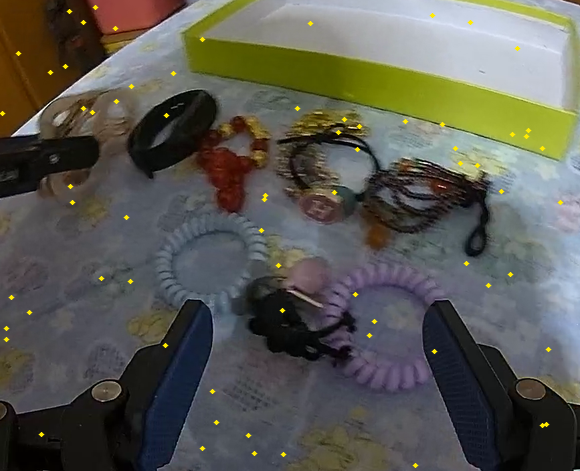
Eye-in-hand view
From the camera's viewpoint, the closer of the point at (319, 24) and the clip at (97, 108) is the clip at (97, 108).
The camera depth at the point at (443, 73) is 25.4 centimetres.
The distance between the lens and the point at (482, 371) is 8.0 centimetres.
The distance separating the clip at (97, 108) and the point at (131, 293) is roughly 11.8 centimetres.
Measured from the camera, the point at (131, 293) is 18.2 centimetres away.
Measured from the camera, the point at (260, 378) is 15.0 centimetres away.
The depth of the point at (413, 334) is 15.1 centimetres.
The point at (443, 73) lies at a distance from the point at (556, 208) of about 13.0 centimetres.
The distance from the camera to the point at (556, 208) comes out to 17.4 centimetres.
